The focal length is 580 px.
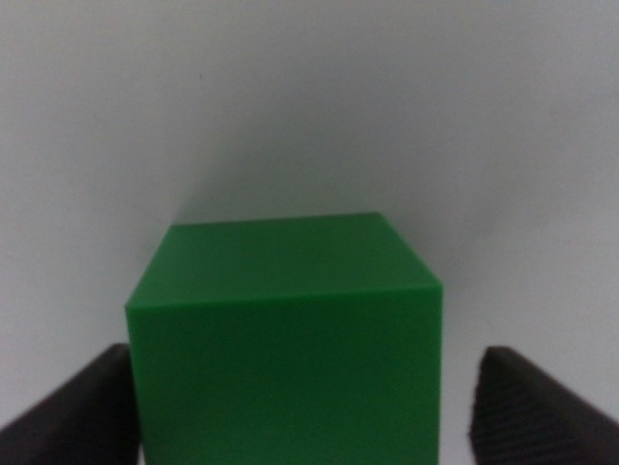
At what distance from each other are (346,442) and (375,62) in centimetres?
8.0

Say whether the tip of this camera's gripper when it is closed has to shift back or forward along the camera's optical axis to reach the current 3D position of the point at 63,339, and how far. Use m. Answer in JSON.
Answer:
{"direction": "forward", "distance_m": 0.023}

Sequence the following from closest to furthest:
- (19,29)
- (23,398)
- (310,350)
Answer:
1. (310,350)
2. (19,29)
3. (23,398)

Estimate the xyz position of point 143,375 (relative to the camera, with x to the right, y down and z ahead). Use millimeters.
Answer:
(-27, 23, 95)

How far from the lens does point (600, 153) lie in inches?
5.55

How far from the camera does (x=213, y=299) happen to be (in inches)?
3.63

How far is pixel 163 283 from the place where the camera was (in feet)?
0.323

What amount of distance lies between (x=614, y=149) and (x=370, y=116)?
2.28 inches

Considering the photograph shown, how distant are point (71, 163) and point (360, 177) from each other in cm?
6.7

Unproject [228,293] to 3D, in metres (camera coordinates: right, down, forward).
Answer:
(-0.013, 0.010, 0.094)

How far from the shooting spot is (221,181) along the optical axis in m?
0.135

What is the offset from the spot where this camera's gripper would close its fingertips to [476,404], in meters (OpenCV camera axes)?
(0.033, 0.003, 0.001)

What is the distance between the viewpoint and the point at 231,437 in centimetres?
10.0

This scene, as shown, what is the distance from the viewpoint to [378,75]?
0.433 feet

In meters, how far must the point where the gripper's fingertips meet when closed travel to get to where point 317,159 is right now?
0.051

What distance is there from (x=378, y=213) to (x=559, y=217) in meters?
0.044

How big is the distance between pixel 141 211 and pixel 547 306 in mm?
103

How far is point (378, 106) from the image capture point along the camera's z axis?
0.134 m

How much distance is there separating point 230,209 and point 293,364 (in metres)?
0.051

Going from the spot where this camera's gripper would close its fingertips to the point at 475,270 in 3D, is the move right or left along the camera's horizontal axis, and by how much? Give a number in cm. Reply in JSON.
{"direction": "right", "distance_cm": 4.0}

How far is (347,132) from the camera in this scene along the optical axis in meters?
0.135

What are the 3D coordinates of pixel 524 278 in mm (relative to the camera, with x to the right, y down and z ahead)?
(53, 11, 148)

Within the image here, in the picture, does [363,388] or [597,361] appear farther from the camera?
[597,361]

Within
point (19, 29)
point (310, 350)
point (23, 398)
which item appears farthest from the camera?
point (23, 398)

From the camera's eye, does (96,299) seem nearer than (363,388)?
No

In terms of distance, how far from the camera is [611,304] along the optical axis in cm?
15.1

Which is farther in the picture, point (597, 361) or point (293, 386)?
point (597, 361)
